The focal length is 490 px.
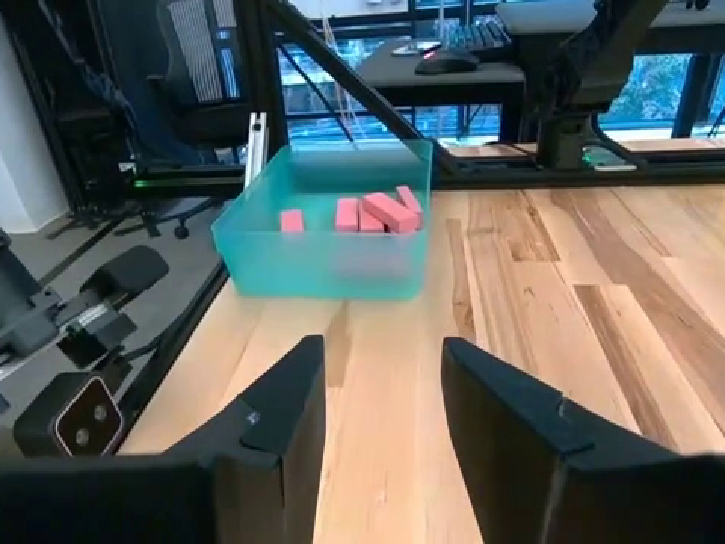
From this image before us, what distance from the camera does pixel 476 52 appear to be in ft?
3.31

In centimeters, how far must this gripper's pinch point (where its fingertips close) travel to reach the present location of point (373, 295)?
31.3

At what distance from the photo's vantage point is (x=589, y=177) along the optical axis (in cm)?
60.3

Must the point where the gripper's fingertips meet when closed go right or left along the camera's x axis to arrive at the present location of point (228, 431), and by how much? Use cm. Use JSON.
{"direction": "left", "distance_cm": 2.5}

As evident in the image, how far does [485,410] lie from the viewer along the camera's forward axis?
0.08m

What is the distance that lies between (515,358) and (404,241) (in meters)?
0.12

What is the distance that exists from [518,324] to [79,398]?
11.99 inches

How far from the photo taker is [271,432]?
2.51 inches

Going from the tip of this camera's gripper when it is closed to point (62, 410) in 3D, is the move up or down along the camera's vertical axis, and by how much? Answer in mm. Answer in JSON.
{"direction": "down", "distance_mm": 56}

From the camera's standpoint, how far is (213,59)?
244.9cm

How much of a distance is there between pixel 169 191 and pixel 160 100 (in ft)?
6.43

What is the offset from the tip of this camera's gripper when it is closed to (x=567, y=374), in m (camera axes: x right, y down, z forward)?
(0.131, 0.050, 0.225)

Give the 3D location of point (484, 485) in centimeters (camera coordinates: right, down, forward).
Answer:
(2.1, 3.6, 8.4)

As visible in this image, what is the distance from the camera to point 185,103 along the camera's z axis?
2.42m

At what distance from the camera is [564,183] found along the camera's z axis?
1.994 feet

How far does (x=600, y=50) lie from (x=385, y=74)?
584mm

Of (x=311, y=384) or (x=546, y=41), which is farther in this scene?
(x=546, y=41)

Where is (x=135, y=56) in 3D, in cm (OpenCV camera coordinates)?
(-107.9, -102.1, 228.0)

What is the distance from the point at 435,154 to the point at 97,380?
46.8cm

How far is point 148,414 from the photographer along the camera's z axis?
1.059ft

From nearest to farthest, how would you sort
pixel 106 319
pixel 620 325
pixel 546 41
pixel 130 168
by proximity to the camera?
pixel 106 319
pixel 620 325
pixel 130 168
pixel 546 41

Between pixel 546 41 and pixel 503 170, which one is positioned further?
pixel 546 41

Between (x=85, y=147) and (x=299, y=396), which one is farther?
(x=85, y=147)

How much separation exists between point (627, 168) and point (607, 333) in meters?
0.32

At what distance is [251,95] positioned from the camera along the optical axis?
59.0 centimetres

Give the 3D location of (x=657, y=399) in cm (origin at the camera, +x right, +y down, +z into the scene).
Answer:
(18.5, 8.0, 31.0)

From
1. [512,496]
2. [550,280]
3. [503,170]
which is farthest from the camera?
[503,170]
